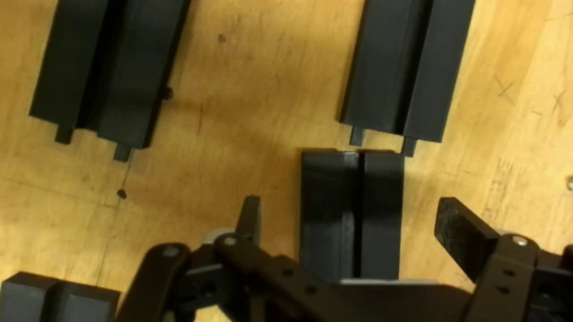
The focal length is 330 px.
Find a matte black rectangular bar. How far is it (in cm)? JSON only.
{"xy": [450, 16], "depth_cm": 20.2}
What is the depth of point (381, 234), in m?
0.212
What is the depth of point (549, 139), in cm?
22.5
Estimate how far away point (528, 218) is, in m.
0.230
